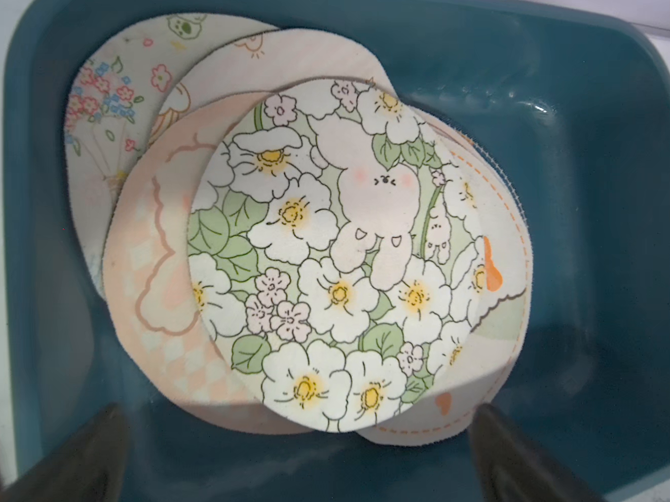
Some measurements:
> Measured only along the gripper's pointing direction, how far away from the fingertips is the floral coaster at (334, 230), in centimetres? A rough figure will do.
11 centimetres
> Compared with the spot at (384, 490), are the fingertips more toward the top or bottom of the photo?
Top
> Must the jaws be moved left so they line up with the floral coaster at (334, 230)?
No
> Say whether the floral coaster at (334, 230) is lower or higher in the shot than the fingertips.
Higher
